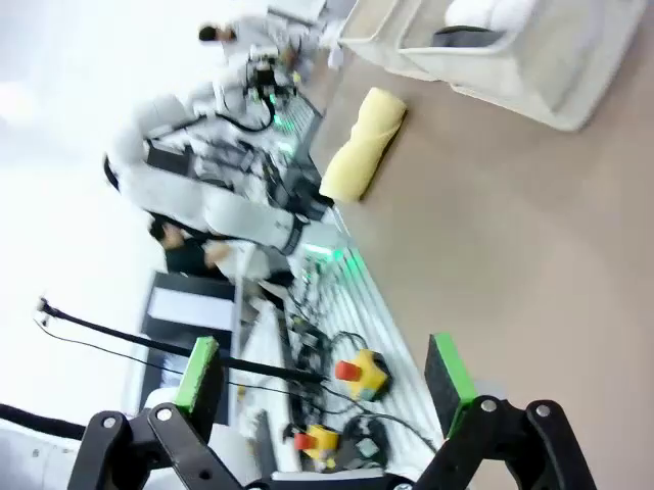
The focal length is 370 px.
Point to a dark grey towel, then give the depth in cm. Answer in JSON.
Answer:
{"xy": [468, 37], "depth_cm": 37.8}

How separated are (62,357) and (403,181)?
3.213 m

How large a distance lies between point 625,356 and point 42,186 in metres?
5.077

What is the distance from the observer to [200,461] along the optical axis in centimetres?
7.4

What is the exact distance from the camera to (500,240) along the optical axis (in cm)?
37.0

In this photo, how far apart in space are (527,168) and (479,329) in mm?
180

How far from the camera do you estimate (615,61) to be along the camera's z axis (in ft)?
0.830

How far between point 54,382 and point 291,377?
2772 mm

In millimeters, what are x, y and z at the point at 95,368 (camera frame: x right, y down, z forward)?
(-1964, 986, 2622)

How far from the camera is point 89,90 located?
11.355 ft

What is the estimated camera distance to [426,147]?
55.4 cm

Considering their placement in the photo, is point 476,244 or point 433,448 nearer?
point 476,244

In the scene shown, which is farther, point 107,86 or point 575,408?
point 107,86

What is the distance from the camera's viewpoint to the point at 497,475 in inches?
10.80

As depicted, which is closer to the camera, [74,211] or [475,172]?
[475,172]

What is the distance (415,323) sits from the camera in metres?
0.461

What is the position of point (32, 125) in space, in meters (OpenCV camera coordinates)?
(-3.661, -1.570, 3.380)

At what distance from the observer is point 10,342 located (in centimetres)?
228.3
